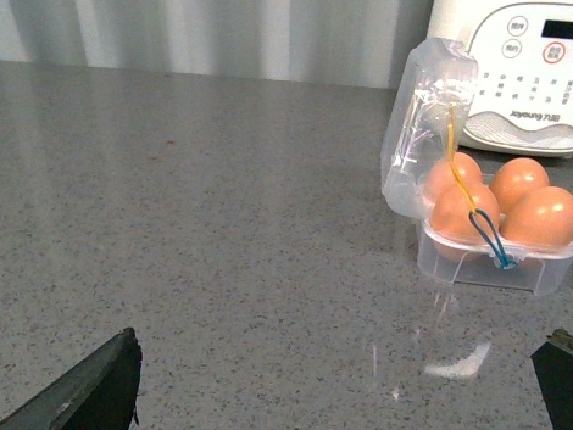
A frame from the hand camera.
(1) Distance of the surface at x=104, y=340 from the lens?
[A] 6.8 in
[B] 10.5 in
Solution: B
(2) Distance of the surface at x=516, y=281 from the lens?
[A] 12.4 in
[B] 52.6 in
[C] 25.6 in
Solution: A
(3) Distance of the surface at x=495, y=141 from the lens?
[A] 29.7 in
[B] 19.6 in
Solution: B
(4) Distance of the surface at x=337, y=294 from the lens?
[A] 12.2 in
[B] 3.2 in
[C] 6.3 in
Solution: A
(5) Distance of the surface at x=417, y=79 from the lens?
[A] 7.3 in
[B] 33.4 in
[C] 12.2 in
[D] 20.1 in
Solution: C
